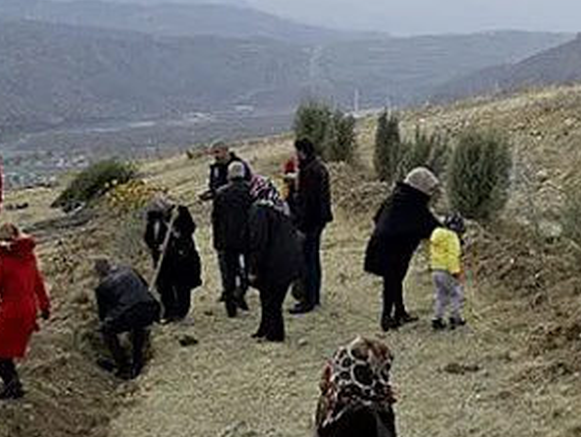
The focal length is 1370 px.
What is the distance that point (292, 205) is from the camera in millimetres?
13229

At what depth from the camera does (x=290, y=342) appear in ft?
40.2

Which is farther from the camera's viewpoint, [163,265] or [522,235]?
[522,235]

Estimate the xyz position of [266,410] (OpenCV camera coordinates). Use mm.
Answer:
(-176, 1455, 10525)

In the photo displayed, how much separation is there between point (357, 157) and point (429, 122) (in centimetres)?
822

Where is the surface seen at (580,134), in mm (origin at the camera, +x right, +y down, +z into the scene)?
(5287, -1541, 24677)

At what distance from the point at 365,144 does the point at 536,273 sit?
17.2m

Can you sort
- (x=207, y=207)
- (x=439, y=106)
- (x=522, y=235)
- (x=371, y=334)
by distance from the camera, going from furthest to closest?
1. (x=439, y=106)
2. (x=207, y=207)
3. (x=522, y=235)
4. (x=371, y=334)

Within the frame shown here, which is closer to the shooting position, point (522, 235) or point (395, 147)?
point (522, 235)

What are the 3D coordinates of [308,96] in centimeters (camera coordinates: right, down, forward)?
(37, -251, 2823)

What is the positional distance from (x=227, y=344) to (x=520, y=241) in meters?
4.34

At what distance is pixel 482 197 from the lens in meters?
17.8

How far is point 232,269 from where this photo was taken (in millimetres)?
13358

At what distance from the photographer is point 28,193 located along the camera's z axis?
117 ft

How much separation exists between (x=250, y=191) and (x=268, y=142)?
2776 cm

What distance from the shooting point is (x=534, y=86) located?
38.3 m

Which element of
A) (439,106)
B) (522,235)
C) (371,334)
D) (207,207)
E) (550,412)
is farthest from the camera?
(439,106)

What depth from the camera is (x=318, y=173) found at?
510 inches

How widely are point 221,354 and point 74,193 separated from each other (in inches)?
749

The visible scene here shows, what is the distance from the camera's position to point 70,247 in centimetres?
2114

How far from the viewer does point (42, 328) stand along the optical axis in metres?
13.7

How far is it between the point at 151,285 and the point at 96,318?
648mm

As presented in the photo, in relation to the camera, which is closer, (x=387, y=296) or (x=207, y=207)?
(x=387, y=296)
